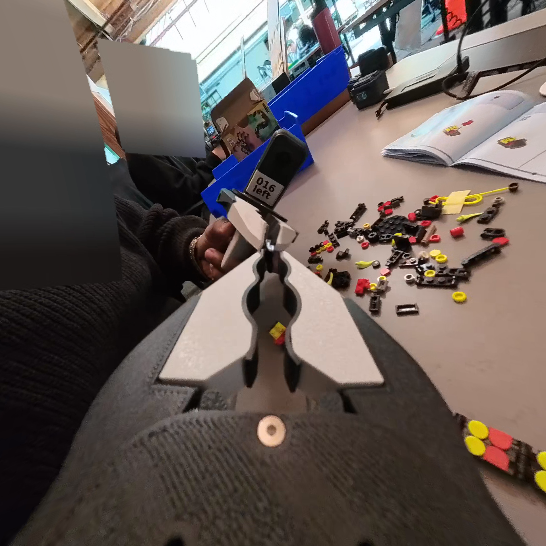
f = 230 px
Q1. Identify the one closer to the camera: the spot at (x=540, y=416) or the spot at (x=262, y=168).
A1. It's the spot at (x=540, y=416).

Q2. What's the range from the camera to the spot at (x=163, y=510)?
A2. I'd say 40 mm.

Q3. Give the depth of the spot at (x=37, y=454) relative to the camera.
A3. Estimated at 140 mm.

